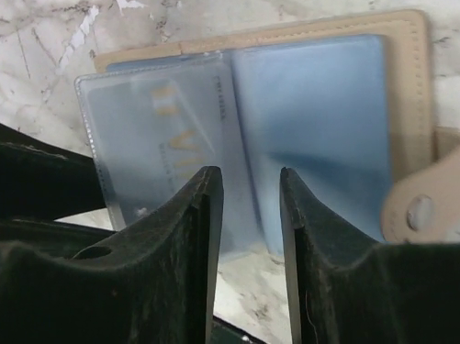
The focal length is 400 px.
(1) Is the tan card holder @ column 431, row 149 left or right of the robot hand?
Solution: right
